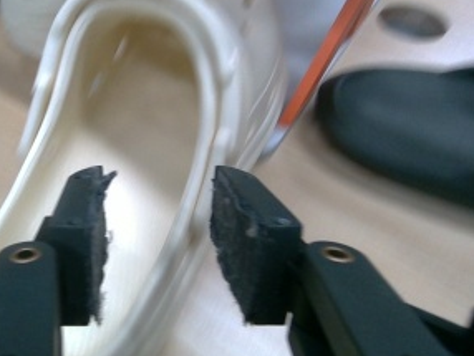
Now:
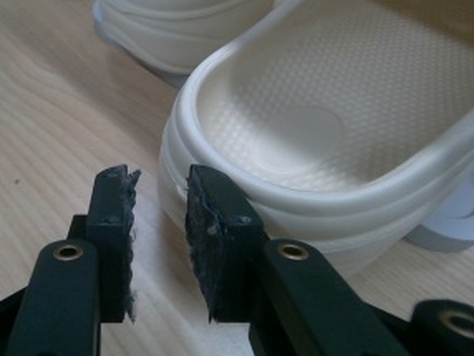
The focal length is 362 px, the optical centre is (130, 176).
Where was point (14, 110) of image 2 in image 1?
out of view
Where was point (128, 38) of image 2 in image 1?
[25, 46]
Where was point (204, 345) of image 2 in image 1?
hidden
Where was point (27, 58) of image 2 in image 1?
out of view
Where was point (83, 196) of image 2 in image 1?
[1, 161]
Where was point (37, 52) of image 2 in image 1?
out of view
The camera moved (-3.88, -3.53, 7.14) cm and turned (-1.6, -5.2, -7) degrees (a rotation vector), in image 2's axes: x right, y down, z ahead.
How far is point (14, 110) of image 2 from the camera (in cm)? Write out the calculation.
Same point in image 1: out of view, so can't triangulate
Estimated depth ≈ 20.7 cm
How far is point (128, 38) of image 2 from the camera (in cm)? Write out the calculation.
Same point in image 1: (25, 46)
Lens distortion: small
Corrected for the turn = (25, 46) rotated by (1.6, 5.2, 7) degrees = (76, 27)
Shift in x = 76 − 128 = -52 px
Pixels from centre = 76 − 130 = -54 px
Depth = (focal length × move right − pixels from centre × move ahead) / shift = (362 × (-3.88) − (-54) × 7.14) / (-52) = (-1404.56 − (-385.56)) / (-52) = -1019 / (-52) = 19.6 cm
